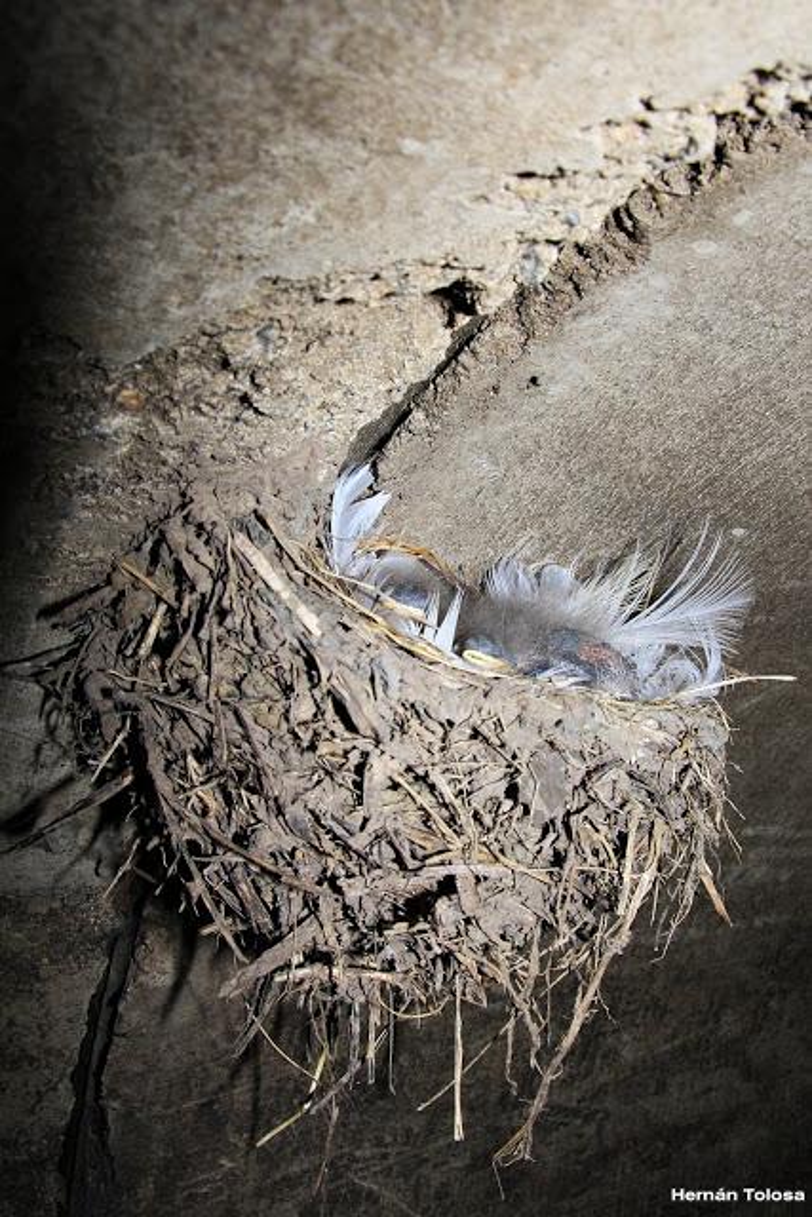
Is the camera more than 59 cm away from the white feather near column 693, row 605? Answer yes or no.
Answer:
No
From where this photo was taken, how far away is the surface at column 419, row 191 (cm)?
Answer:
It's 24.1 cm away.
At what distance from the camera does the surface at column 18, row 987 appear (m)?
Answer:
Its depth is about 0.335 m.
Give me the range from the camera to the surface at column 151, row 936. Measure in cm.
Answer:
It's about 34.0 cm away.
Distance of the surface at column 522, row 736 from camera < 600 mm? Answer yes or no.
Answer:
Yes
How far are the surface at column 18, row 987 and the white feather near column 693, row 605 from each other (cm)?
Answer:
About 15.7 cm.
